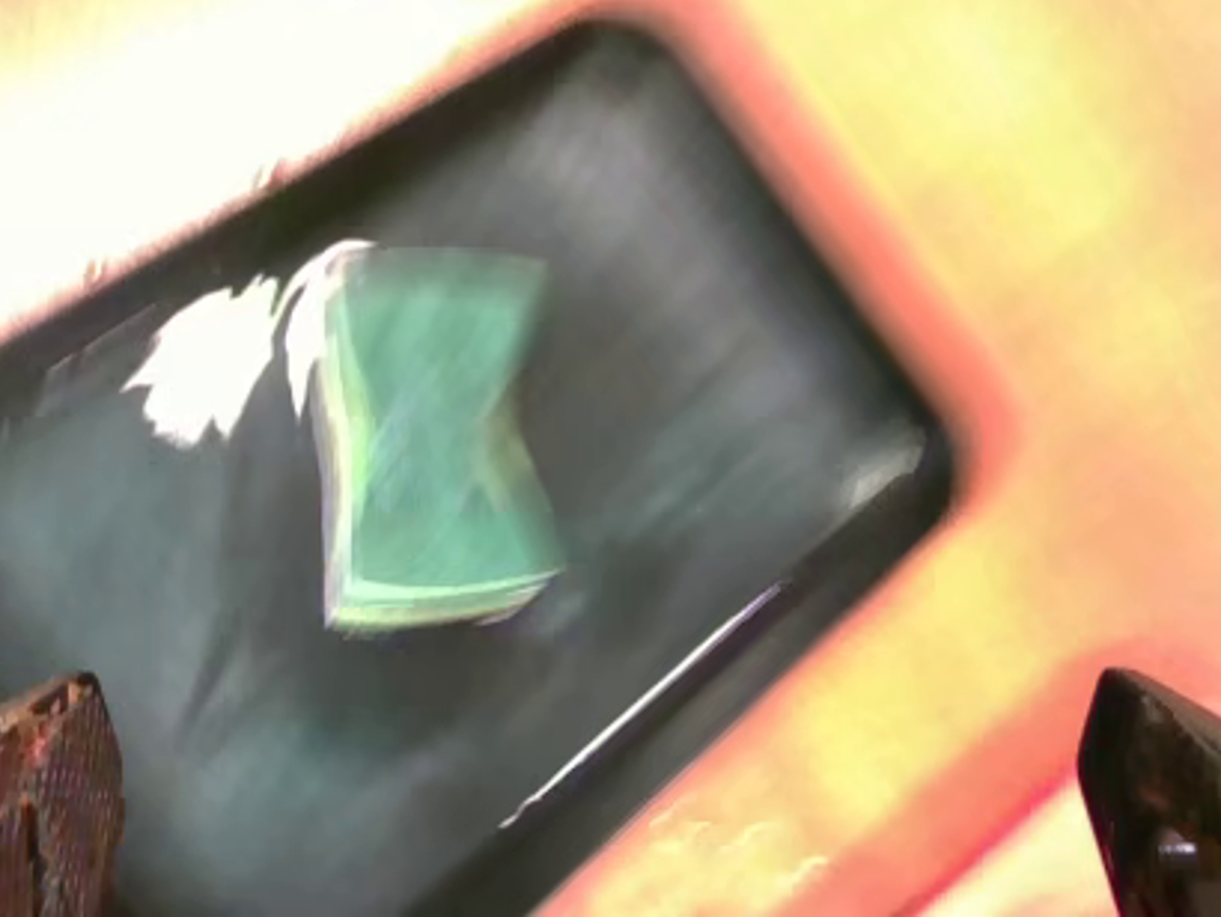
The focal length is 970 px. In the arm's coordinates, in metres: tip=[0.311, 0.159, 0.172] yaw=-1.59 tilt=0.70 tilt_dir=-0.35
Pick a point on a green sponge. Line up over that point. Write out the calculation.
Green sponge: at (439, 540)
Spot straight below the gripper: (427, 627)
Error right in the picture ≈ 0.002 m
Error up in the picture ≈ 0.024 m
Picture right, in the arm's axes = (cos(yaw), sin(yaw)) = (cos(-1.59), sin(-1.59)) = (-0.019, -1.000)
Picture up, in the arm's axes = (-sin(yaw), cos(yaw)) = (1.000, -0.019)
Move = error right * picture right + error up * picture up = 0.002 * (-0.019, -1.000) + 0.024 * (1.000, -0.019) = (0.024, -0.002) m
Target = tip + move = (0.311, 0.159) + (0.024, -0.002) = (0.335, 0.157) m
Distance to move = sqrt(0.024^2 + (-0.002)^2) = 0.024 m
Lined up before moving (within 0.02 m)? 0.024 >= 0.02, so no
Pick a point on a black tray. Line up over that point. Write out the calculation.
Black tray: at (1, 546)
Spot straight below the gripper: (427, 627)
Error right in the picture ≈ -0.109 m
Error up in the picture ≈ 0.021 m
Picture right, in the arm's axes = (cos(yaw), sin(yaw)) = (cos(-1.59), sin(-1.59)) = (-0.019, -1.000)
Picture up, in the arm's axes = (-sin(yaw), cos(yaw)) = (1.000, -0.019)
Move = error right * picture right + error up * picture up = -0.109 * (-0.019, -1.000) + 0.021 * (1.000, -0.019) = (0.023, 0.109) m
Target = tip + move = (0.311, 0.159) + (0.023, 0.109) = (0.334, 0.268) m
Distance to move = sqrt(0.023^2 + 0.109^2) = 0.111 m
Lined up before moving (within 0.02 m)? 0.111 >= 0.02, so no
